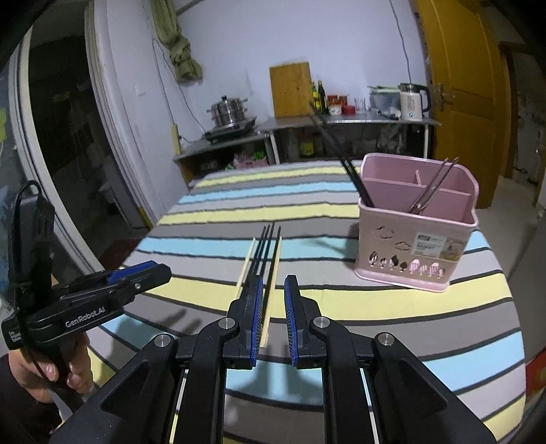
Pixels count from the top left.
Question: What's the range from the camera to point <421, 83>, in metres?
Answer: 1.023

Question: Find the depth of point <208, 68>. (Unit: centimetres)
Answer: 132.2

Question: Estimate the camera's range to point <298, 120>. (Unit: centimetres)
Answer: 126.5

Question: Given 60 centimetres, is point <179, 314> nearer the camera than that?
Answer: yes

